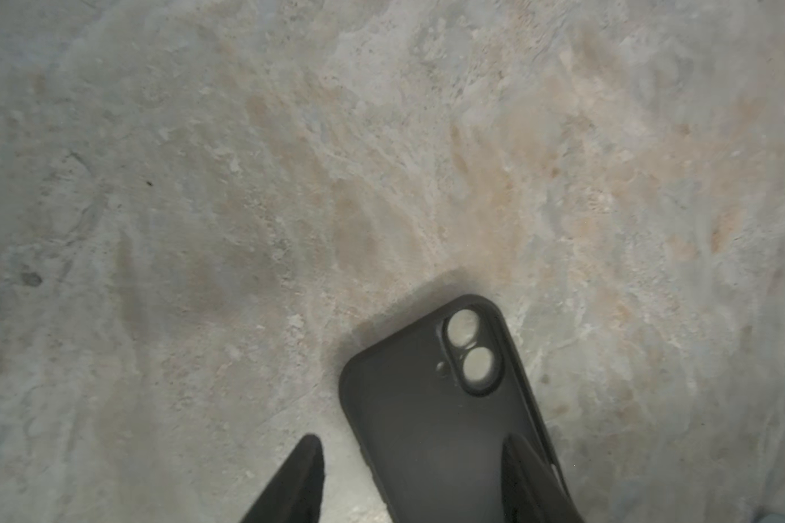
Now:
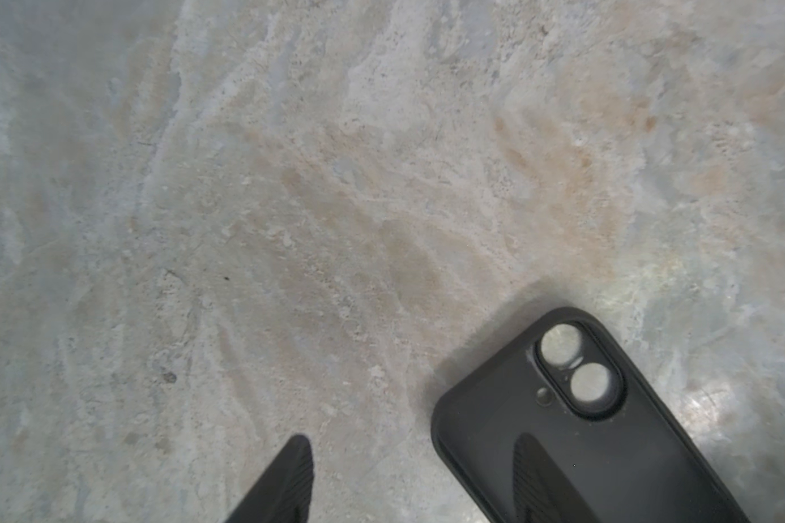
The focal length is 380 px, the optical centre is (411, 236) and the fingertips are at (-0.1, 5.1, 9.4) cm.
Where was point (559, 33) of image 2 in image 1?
[510, 81]
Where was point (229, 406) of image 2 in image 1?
[108, 329]
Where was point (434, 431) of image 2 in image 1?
[339, 390]
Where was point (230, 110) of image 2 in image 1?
[207, 15]
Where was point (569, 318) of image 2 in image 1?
[474, 305]
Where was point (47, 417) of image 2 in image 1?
out of view
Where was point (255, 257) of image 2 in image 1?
[192, 171]
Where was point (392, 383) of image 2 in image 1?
[309, 335]
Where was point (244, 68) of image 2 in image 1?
out of view
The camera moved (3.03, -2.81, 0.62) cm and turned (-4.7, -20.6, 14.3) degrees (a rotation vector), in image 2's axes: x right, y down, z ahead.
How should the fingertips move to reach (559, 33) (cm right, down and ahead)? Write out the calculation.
Match in image 1: (510, 81)
Lens distortion: small
Without the rotation = (510, 81) rotated by (4.7, 20.6, -14.3) degrees = (627, -29)
Shift in x = 627 − 559 = 68 px
Pixels from centre = 627 − 411 = 216 px
Depth = (focal length × move right − pixels from centre × move ahead) ÷ shift = (380 × 3.03 − 216 × 0.62) ÷ 68 = (1151.4 − 133.92) ÷ 68 = 1017.48 ÷ 68 = 15.0 cm
Right of the camera ≈ 5.9 cm
Down from the camera ≈ -7.5 cm
Offset = (right, down, depth) − fingertips = (5.9, -7.5, 15.0) − (-0.1, 5.1, 9.4) = (6.0, -12.6, 5.6) cm
Would closing now pinch that exact spot? no
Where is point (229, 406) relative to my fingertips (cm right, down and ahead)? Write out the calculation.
Match in image 1: (108, 329)
Lens distortion: small
Without the rotation = (108, 329) rotated by (4.7, 20.6, -14.3) degrees = (311, 327)
Shift in x = 311 − 229 = 82 px
Pixels from centre = 311 − 411 = -100 px
Depth = (focal length × move right − pixels from centre × move ahead) ÷ shift = (380 × 3.03 − (-100) × 0.62) ÷ 82 = (1151.4 − (-62)) ÷ 82 = 1213.4 ÷ 82 = 14.8 cm
Right of the camera ≈ -7.1 cm
Down from the camera ≈ 6.2 cm
Offset = (right, down, depth) − fingertips = (-7.1, 6.2, 14.8) − (-0.1, 5.1, 9.4) = (-7.0, 1.1, 5.4) cm
Would closing now pinch that exact spot? no
